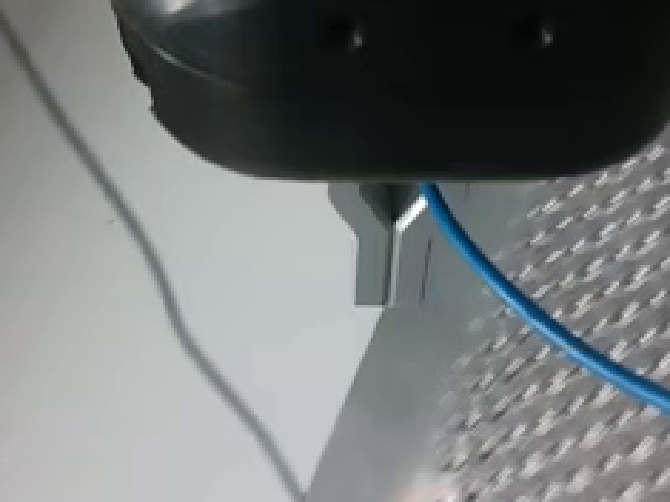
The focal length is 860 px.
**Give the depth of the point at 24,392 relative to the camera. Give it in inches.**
About 54.3 in

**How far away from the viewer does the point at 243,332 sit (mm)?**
About 1290 mm

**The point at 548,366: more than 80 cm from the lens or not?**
No

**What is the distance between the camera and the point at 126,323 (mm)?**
About 1379 mm

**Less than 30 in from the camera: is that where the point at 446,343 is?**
Yes

